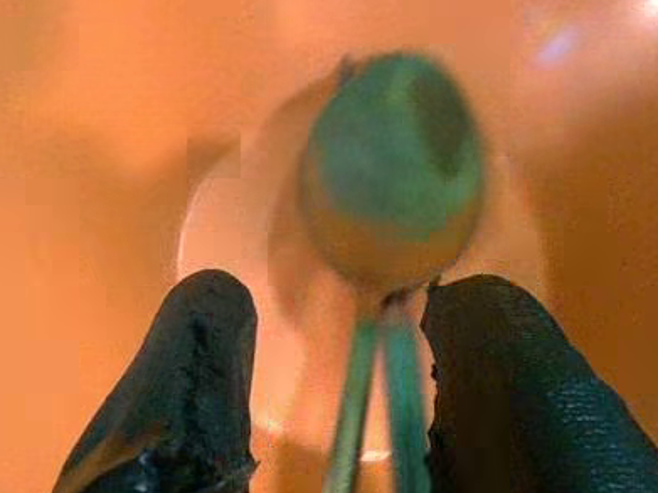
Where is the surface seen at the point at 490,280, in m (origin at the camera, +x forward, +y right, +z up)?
(0.094, 0.022, -0.005)

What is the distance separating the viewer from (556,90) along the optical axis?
16.6 cm

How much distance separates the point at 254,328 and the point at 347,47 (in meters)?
0.079

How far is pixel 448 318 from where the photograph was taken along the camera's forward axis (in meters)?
0.090

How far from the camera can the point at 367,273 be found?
15.0cm

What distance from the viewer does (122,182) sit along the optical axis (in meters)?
0.143

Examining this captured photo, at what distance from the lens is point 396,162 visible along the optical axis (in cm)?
14.1

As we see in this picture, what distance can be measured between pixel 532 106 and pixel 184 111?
3.24 inches

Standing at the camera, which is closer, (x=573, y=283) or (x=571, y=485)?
(x=571, y=485)

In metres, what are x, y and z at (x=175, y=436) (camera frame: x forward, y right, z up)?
(0.065, -0.015, -0.018)

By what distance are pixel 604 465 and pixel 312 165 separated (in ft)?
0.306

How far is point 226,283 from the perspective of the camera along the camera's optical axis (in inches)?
3.76

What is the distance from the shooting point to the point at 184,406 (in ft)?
0.225

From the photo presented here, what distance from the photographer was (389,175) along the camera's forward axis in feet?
0.462

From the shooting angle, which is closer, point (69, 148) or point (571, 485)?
point (571, 485)

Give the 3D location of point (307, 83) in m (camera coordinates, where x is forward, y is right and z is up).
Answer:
(0.149, -0.005, 0.035)

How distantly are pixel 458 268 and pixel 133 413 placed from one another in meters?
0.097

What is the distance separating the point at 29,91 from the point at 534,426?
0.104m

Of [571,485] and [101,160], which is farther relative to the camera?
[101,160]

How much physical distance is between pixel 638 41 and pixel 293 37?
80 mm

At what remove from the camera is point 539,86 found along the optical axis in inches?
6.57
